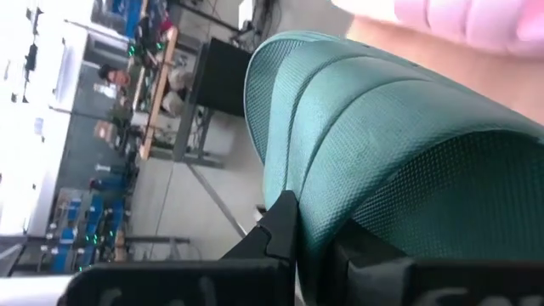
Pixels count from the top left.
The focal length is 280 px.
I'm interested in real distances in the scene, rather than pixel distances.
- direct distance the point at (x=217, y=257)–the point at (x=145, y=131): 4.6 ft
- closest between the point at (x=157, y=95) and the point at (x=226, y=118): the point at (x=157, y=95)
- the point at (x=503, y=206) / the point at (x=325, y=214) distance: 0.3 ft
